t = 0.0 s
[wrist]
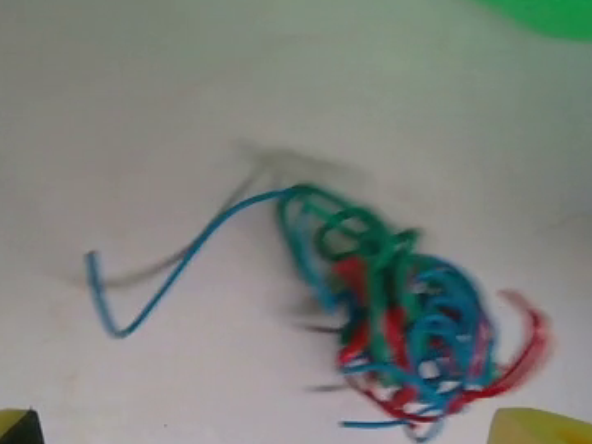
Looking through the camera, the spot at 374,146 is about 22 cm away.
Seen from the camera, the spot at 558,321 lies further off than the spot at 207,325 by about 13 cm.
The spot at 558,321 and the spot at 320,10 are 19 cm apart.
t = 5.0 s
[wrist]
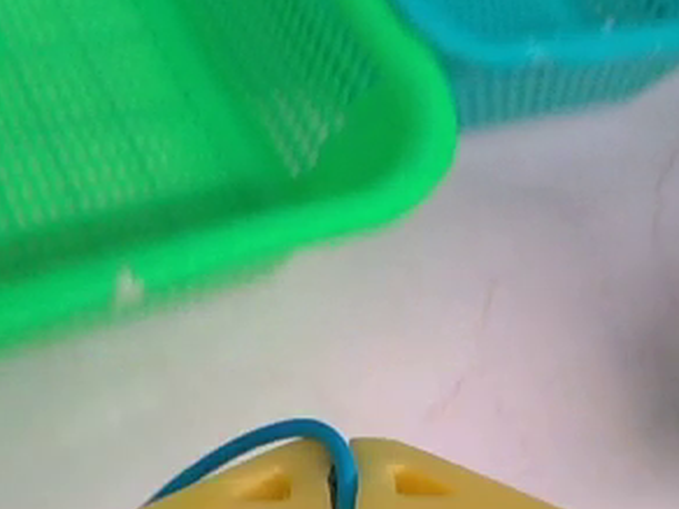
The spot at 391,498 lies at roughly 8 cm from the camera.
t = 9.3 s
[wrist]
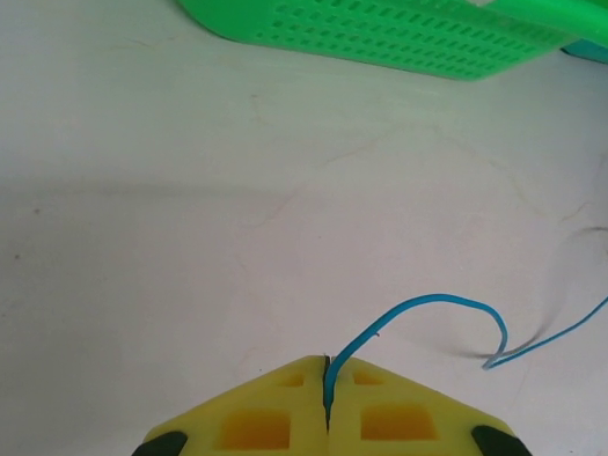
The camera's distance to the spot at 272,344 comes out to 18 cm.
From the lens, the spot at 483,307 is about 23 cm away.
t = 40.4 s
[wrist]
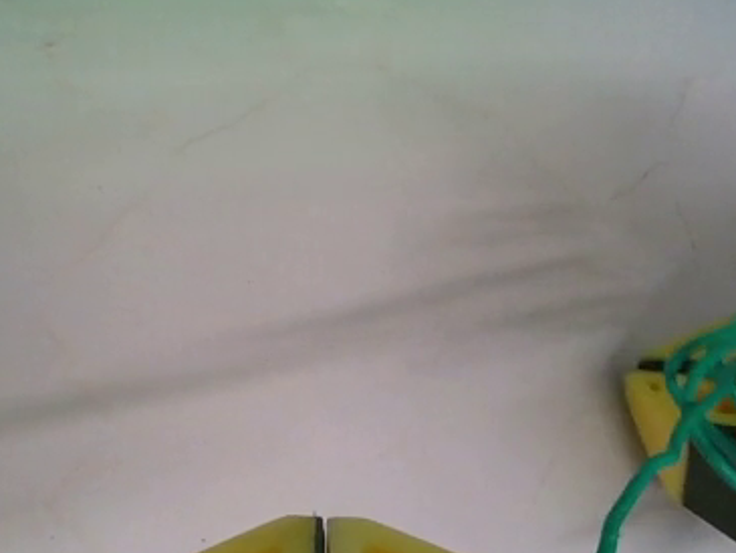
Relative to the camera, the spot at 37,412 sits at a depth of 18 cm.
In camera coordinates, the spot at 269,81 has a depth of 24 cm.
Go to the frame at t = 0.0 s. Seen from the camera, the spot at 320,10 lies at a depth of 20 cm.
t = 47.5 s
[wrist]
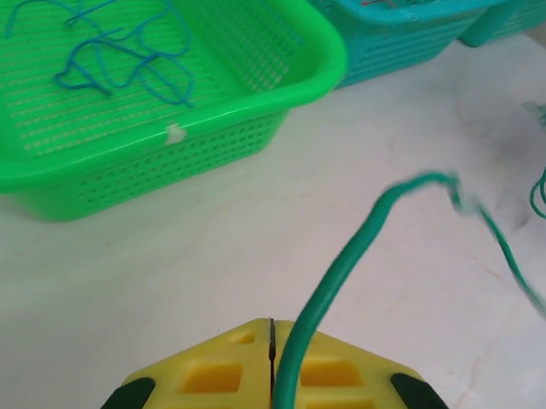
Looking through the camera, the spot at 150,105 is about 30 cm away.
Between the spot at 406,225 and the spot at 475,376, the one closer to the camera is the spot at 475,376.
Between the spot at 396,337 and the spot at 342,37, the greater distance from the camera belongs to the spot at 342,37.
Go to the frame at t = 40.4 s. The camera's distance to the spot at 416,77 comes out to 27 cm.
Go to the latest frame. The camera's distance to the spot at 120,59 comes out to 33 cm.
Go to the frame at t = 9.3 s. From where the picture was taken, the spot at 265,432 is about 8 cm away.
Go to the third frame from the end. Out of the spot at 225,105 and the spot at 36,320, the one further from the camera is the spot at 225,105.
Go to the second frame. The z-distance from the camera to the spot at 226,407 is 35 cm.
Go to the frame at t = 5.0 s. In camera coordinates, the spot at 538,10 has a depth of 56 cm.
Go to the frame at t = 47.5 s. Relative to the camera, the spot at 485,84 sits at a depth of 46 cm.
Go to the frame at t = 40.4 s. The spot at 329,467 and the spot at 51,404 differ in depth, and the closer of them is the spot at 51,404.
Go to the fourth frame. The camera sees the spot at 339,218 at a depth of 24 cm.
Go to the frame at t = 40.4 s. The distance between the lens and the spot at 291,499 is 21 cm.
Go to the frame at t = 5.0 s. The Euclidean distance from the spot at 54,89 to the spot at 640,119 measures 34 cm.
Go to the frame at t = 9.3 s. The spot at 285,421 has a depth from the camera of 7 cm.
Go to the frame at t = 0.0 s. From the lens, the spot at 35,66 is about 14 cm away.
